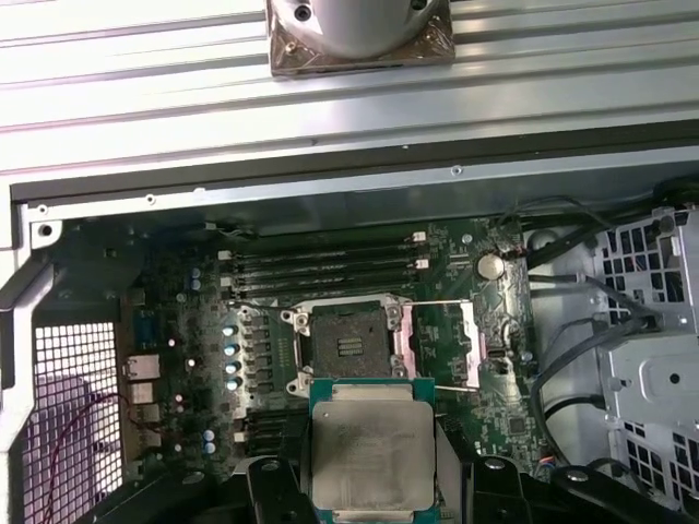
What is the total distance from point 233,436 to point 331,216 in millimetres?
183

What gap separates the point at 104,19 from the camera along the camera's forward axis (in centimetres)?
37.5

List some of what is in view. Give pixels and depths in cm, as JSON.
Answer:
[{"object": "cpu", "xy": [372, 459], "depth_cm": 15.3}]

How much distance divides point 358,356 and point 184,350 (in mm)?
135

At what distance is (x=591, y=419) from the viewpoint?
340 mm

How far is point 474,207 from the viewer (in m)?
0.309

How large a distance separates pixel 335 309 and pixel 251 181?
162mm

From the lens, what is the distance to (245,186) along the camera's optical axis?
0.194 meters

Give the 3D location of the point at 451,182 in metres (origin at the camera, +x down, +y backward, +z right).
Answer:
(-0.038, -0.194, 0.047)

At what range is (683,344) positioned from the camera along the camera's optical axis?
0.822ft

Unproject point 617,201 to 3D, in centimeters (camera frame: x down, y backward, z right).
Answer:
(-5.0, -33.0, 20.8)

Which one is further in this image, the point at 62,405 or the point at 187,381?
the point at 187,381

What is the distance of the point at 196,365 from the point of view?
334mm

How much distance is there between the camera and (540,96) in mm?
365

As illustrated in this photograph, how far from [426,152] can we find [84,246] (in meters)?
0.186

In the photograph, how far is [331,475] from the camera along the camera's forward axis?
0.153 m

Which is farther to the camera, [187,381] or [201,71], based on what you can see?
[201,71]

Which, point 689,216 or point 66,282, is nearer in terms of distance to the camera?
point 66,282
